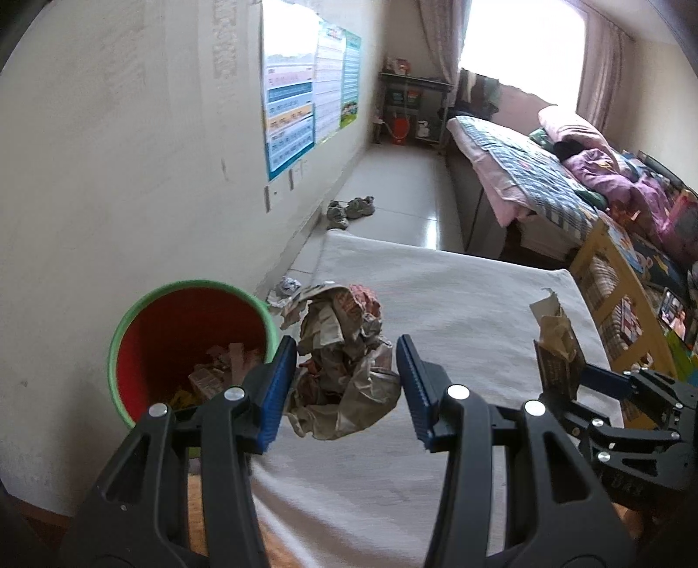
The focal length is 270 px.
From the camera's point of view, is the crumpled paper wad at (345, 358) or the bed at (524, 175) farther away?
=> The bed
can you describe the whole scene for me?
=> a robot gripper is working over a table covered with a white cloth, with crumpled paper in its jaws and a red bin with a green rim off to the left. behind the table is a bedroom with a messy bed, a bright window with curtains and some shoes on the tiled floor. part of a second gripper shows on the right, also with a piece of scrap.
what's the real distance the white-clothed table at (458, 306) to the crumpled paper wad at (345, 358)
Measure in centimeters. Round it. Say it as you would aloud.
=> Thirty-one centimetres
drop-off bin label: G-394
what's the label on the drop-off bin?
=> G-394
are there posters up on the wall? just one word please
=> yes
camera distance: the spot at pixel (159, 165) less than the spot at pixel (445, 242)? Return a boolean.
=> True
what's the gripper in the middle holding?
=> a crumpled piece of paper
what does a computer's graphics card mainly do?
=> renders images for the display
